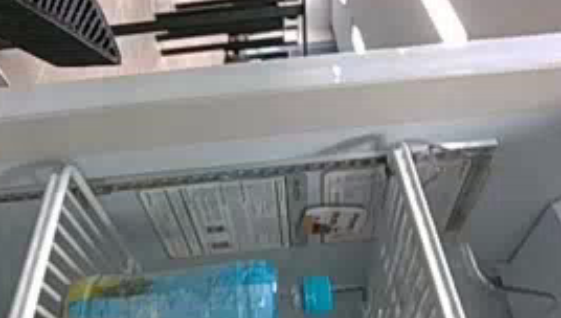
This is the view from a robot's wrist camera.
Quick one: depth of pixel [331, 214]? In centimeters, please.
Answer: 47.4 cm.
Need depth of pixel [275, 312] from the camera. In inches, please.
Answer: 13.2 in.
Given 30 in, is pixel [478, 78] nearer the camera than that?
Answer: Yes.
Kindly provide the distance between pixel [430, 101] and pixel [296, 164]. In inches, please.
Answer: 5.0 in.
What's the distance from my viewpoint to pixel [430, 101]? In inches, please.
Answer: 14.7 in.
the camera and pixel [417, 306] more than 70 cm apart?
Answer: No.
